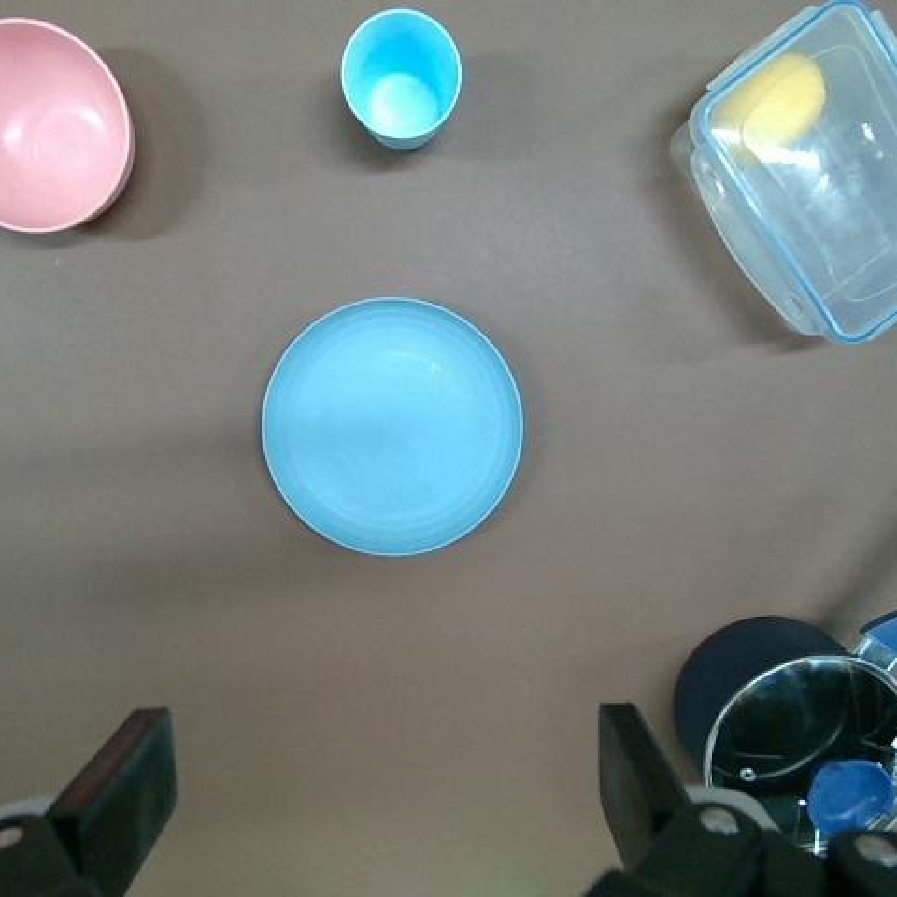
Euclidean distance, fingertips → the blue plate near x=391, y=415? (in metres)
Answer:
0.416 meters
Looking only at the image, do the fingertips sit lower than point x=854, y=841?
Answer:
no
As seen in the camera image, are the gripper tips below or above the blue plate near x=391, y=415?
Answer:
below
